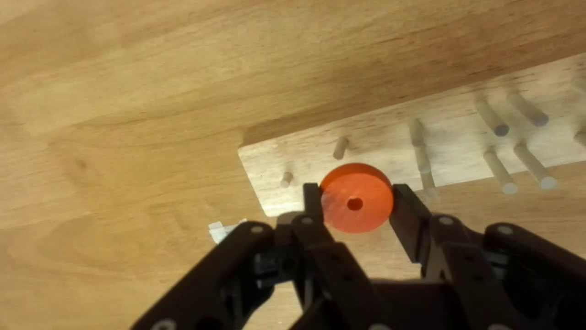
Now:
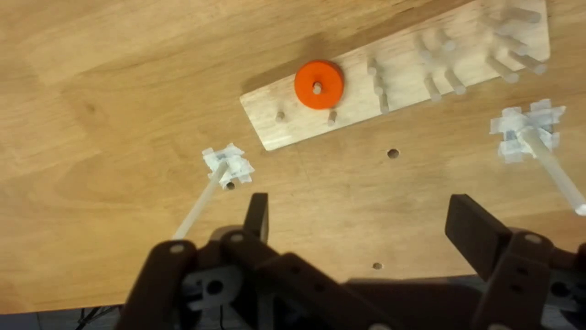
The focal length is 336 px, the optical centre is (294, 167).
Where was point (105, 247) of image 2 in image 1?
[90, 315]
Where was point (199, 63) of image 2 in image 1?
[212, 125]
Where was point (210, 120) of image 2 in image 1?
[221, 190]
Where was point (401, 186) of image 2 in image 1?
hidden
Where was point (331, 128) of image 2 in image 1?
hidden
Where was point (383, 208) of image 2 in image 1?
hidden
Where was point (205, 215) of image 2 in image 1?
hidden
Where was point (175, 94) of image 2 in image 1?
[181, 158]
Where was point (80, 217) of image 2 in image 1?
[63, 280]
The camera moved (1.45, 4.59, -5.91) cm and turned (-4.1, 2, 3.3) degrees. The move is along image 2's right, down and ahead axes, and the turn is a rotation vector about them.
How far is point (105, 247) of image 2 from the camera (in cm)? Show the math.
In image 1: (90, 315)
Lens distortion: small
Corrected for the turn = (90, 315) rotated by (4.1, -2, -3.3) degrees = (88, 302)
Disparity in y = 302 - 247 = 55 px
Pixels from centre = 302 - 167 = 135 px
Depth = (focal length · move down - pixels from centre · move ahead) / disparity = (336 · 4.59 - 135 · (-5.91)) / 55 = (1542.24 - (-797.85)) / 55 = 2340.09 / 55 = 42.5 cm
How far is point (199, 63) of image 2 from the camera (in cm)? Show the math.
In image 1: (212, 125)
Lens distortion: small
Corrected for the turn = (212, 125) rotated by (4.1, -2, -3.3) degrees = (195, 105)
Disparity in y = 105 - 63 = 42 px
Pixels from centre = 105 - 167 = -62 px
Depth = (focal length · move down - pixels from centre · move ahead) / disparity = (336 · 4.59 - (-62) · (-5.91)) / 42 = (1542.24 - 366.42) / 42 = 1175.82 / 42 = 28.0 cm
